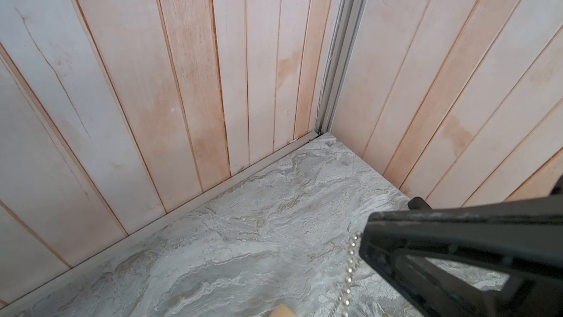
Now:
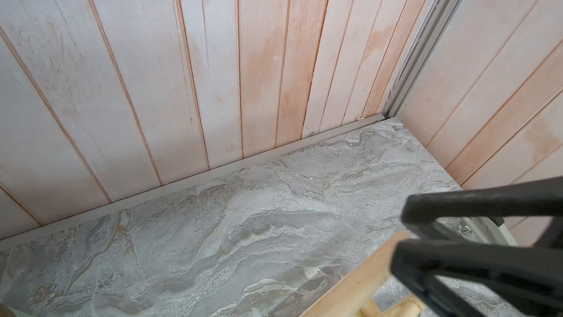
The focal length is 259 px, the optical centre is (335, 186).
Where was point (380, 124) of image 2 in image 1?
[313, 143]
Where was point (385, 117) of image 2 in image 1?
[319, 134]
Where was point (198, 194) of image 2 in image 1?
[114, 269]
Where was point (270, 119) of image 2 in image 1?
[187, 169]
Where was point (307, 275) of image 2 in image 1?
out of view
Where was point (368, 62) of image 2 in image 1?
[283, 89]
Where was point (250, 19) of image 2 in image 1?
[127, 80]
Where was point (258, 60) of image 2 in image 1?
[151, 117]
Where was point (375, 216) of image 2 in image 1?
[316, 242]
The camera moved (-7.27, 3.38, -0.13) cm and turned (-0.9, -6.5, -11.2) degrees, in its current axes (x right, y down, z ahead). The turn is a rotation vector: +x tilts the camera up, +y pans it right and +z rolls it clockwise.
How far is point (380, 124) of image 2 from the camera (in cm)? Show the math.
Same point in image 1: (313, 143)
Lens distortion: small
With the camera's turn undone = (313, 143) rotated by (0.9, 6.5, 11.2) degrees = (351, 138)
Disparity in x = 351 - 380 = -29 px
Pixels from centre = 351 - 335 = 16 px
Depth = (focal length * move right - pixels from centre * move ahead) / disparity = (259 * (-7.27) - 16 * (-0.13)) / (-29) = (-1882.93 - (-2.08)) / (-29) = -1880.85 / (-29) = 64.9 cm
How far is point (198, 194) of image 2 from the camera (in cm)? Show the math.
Same point in image 1: (114, 269)
Lens distortion: small, but non-square pixels can throw off triangulation
Depth: about 41.1 cm
